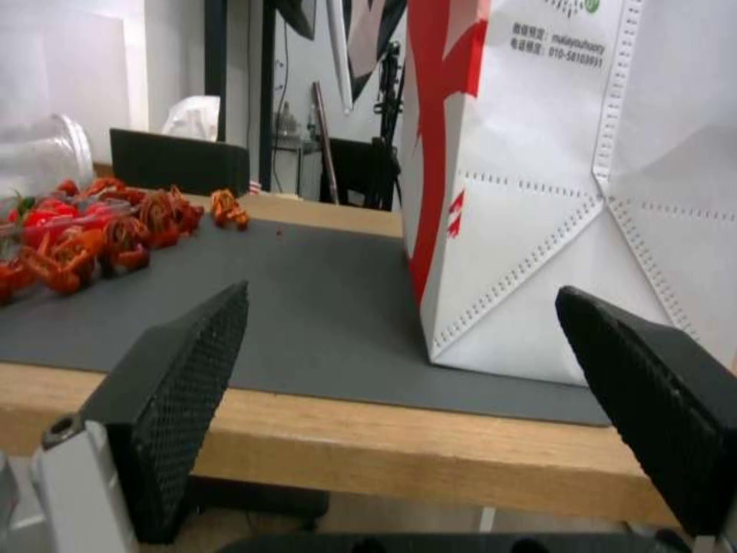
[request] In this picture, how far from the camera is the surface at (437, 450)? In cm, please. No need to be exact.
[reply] 19
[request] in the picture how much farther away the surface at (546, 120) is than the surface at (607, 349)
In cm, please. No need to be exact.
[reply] 12
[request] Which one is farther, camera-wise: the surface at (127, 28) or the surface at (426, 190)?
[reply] surface at (127, 28)
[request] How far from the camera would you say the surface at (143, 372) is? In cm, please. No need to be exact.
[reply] 8
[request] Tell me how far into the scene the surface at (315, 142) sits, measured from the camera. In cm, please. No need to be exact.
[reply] 247
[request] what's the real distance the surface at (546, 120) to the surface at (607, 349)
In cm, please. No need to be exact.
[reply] 16
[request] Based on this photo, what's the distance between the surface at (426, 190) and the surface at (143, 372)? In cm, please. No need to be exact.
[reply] 24
